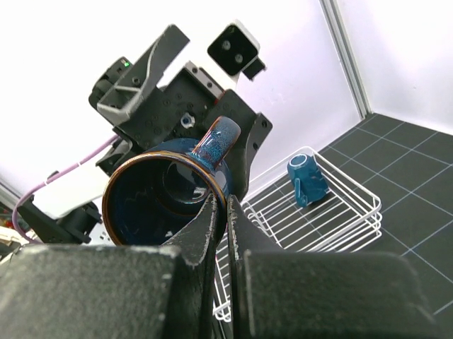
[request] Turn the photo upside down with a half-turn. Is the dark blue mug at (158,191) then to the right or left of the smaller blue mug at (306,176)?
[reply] right
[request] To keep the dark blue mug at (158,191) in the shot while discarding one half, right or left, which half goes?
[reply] right
